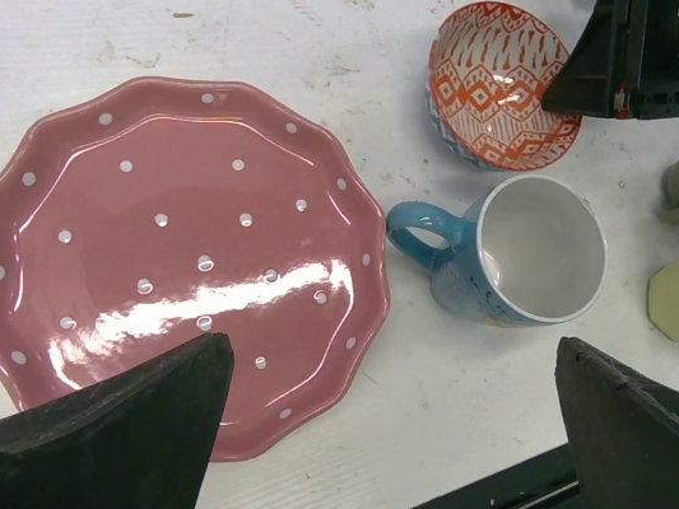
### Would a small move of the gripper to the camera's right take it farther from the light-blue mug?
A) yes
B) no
B) no

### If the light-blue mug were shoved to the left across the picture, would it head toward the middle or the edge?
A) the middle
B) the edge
A) the middle

